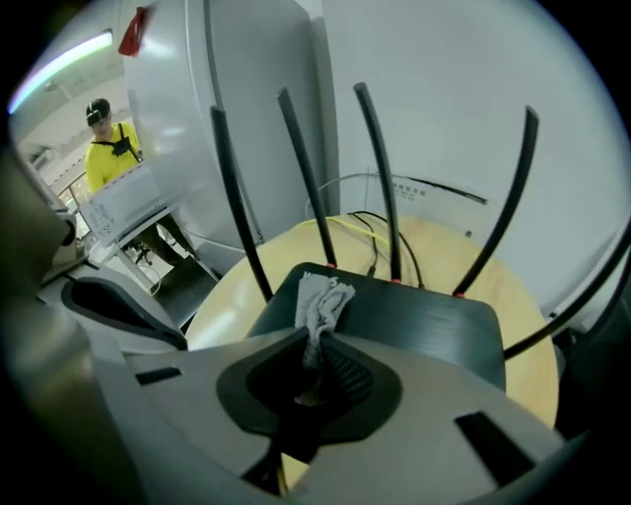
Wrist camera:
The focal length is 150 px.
Report the depth value at the spot at x=364, y=187.
(a) 41.2 centimetres (b) 62.0 centimetres
Answer:
(a) 41.2 centimetres
Report the depth value at the spot at x=385, y=315.
(a) 12.5 centimetres (b) 7.7 centimetres (c) 20.3 centimetres (d) 33.0 centimetres
Answer:
(a) 12.5 centimetres
Report the depth value at the small grey cloth seen at x=320, y=300.
(a) 6.2 centimetres (b) 23.5 centimetres (c) 3.2 centimetres (d) 12.1 centimetres
Answer:
(d) 12.1 centimetres
Report the depth value at the spot at x=385, y=320.
(a) 12.2 centimetres (b) 7.9 centimetres
Answer:
(a) 12.2 centimetres
Report the depth value at the spot at x=242, y=180.
(a) 16.8 centimetres (b) 28.2 centimetres
Answer:
(b) 28.2 centimetres
Report the depth value at the spot at x=223, y=195.
(a) 25.8 centimetres (b) 18.2 centimetres (c) 36.7 centimetres
Answer:
(a) 25.8 centimetres
How far into the scene is the spot at x=234, y=262, counting from the camera?
(a) 9.3 centimetres (b) 26.1 centimetres (c) 43.5 centimetres (d) 15.6 centimetres
Answer:
(c) 43.5 centimetres
